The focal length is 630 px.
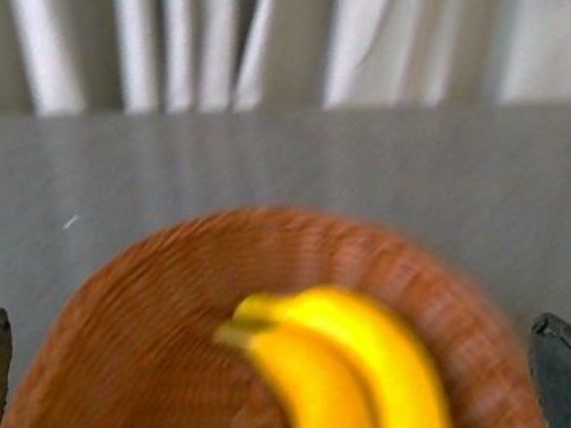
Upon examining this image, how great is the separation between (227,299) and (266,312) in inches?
1.21

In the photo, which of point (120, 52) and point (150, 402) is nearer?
point (150, 402)

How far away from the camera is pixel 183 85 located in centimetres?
61.6

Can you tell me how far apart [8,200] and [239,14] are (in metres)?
0.271

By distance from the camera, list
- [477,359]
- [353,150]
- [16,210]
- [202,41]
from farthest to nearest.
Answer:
[202,41] → [353,150] → [16,210] → [477,359]

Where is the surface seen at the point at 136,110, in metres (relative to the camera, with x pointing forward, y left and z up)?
(0.605, 0.148, 0.102)

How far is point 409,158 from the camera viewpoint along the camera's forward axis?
527 millimetres

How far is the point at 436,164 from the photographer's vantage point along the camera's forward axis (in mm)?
520

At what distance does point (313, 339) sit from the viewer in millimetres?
324

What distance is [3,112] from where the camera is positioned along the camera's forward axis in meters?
0.620

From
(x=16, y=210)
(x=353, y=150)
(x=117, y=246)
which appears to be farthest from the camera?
(x=353, y=150)

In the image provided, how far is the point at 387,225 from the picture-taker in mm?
458

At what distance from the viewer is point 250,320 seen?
0.365 metres

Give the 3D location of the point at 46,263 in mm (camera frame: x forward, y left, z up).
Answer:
(425, 167, -35)

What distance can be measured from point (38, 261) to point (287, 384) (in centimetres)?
21.6

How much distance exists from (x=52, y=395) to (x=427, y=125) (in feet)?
1.330

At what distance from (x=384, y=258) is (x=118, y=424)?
16.4 cm

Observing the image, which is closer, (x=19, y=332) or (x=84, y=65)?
(x=19, y=332)

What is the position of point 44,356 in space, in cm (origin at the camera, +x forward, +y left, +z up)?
(28.4, 11.2, -6.7)

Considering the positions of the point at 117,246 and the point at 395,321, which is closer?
the point at 395,321

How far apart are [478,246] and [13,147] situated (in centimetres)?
39.9

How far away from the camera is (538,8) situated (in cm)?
61.3

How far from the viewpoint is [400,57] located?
2.050 ft
